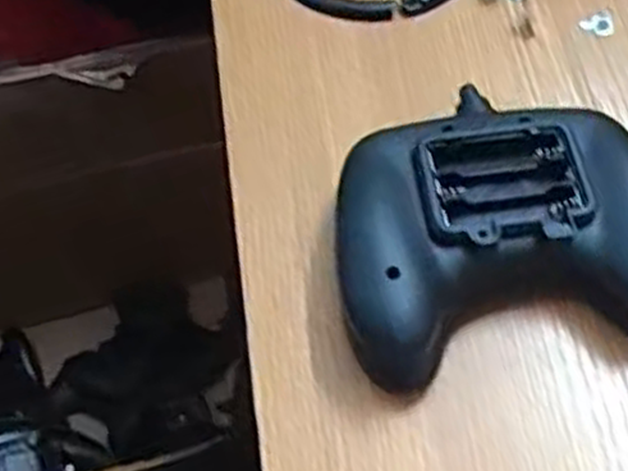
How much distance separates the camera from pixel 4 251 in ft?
3.036

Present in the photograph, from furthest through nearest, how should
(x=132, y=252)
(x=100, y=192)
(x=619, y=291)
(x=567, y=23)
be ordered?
(x=132, y=252), (x=100, y=192), (x=567, y=23), (x=619, y=291)

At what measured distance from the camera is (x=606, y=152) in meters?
0.316

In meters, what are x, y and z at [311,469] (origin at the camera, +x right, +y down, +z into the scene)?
(0.000, 0.078, 0.313)

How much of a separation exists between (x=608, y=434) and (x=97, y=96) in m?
0.573

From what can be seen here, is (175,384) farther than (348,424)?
Yes

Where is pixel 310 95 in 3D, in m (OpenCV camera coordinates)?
(-0.001, -0.059, 0.377)

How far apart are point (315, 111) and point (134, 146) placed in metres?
0.514

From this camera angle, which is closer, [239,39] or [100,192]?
[239,39]

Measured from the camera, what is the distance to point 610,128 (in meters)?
0.325

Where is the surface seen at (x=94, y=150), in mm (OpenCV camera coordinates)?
(-198, -79, 846)

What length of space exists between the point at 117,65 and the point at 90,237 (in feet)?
0.846

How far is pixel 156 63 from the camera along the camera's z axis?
29.74 inches

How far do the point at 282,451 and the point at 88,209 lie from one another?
2.117ft

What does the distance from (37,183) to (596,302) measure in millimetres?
657

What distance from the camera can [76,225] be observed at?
3.058 ft

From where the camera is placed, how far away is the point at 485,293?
0.315m

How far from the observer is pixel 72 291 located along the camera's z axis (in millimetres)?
1032

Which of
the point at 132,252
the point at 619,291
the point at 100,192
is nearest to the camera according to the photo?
the point at 619,291

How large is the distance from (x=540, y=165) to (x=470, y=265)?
1.84 inches

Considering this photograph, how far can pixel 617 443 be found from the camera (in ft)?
1.003

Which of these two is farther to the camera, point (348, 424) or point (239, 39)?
point (239, 39)

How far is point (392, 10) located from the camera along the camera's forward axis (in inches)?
15.53
